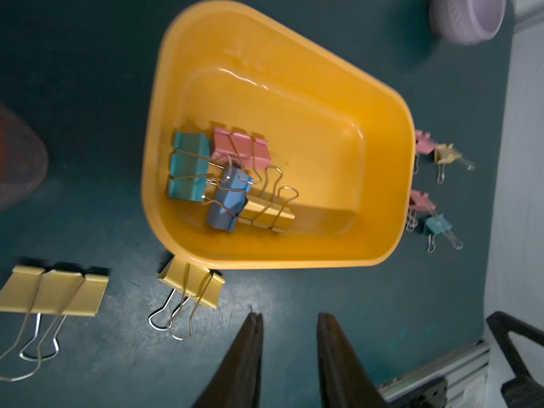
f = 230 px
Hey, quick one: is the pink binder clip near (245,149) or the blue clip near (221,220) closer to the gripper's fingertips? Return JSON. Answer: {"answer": "blue clip"}
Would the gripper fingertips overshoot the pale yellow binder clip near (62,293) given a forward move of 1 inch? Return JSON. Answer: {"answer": false}
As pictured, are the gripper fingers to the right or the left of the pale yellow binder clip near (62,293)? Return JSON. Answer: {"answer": "right"}
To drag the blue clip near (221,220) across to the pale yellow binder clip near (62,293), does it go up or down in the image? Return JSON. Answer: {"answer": "down"}
